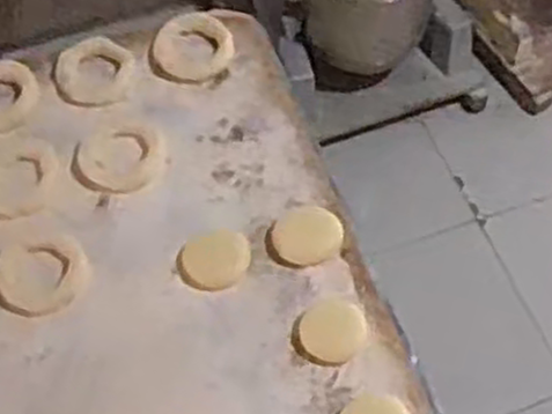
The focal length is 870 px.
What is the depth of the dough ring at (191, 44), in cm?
71.6
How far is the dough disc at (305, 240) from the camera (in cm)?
63.0
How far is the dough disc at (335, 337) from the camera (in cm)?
59.6
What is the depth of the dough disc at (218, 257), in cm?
61.7
